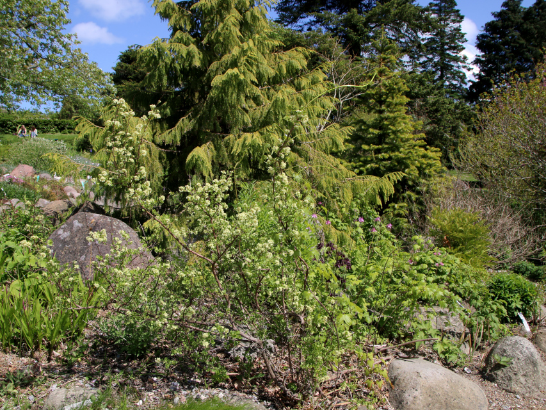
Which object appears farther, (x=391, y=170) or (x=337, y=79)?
(x=337, y=79)

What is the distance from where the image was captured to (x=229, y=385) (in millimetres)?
2708

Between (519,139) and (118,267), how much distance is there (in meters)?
8.15

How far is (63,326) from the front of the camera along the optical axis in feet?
8.98

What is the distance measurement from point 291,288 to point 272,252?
10.5 inches

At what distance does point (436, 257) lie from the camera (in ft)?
13.3

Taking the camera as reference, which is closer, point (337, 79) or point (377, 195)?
point (377, 195)

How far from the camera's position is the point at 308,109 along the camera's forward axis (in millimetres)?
5522

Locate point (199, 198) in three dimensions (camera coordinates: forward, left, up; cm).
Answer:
(220, 44, 4)

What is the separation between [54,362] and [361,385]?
93.0 inches

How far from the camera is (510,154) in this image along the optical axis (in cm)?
836

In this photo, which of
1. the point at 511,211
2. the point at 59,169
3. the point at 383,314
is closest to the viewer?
the point at 383,314

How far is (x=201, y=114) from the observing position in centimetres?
528

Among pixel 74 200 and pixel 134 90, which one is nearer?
pixel 134 90

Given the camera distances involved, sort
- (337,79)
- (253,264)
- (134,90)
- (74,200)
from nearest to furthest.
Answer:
(253,264) < (134,90) < (74,200) < (337,79)

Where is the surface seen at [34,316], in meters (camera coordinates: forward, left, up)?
(2.70, 1.77, -0.83)

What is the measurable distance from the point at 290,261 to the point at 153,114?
4.98ft

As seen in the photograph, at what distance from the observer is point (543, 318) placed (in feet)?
15.5

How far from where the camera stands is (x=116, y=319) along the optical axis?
9.86ft

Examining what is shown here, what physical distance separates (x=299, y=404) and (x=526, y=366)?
2.42 m

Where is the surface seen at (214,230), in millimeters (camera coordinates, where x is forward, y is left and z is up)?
(2347, 375, -166)

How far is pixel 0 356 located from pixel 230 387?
1737 millimetres

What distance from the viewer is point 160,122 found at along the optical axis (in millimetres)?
5569
